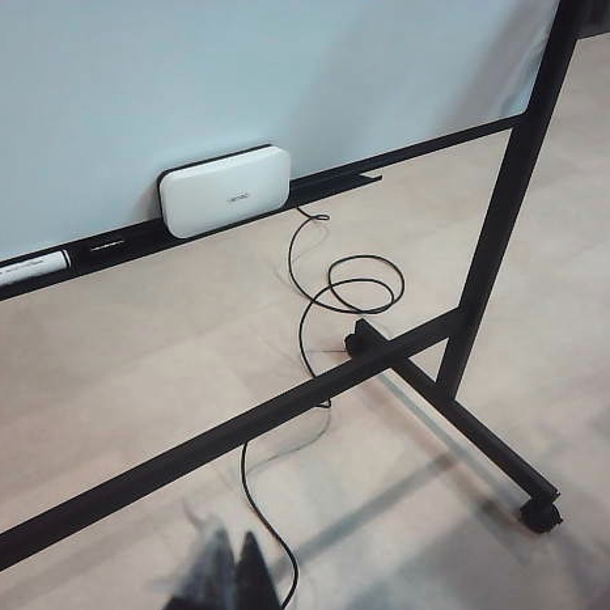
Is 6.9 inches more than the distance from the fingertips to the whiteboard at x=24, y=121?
no

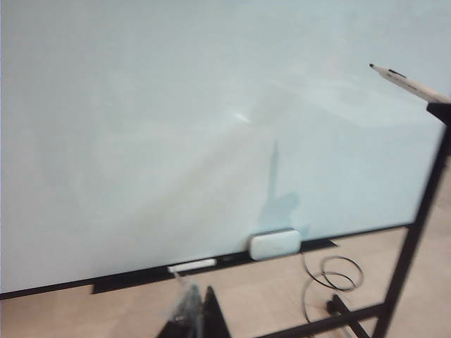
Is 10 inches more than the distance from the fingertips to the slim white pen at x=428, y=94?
no

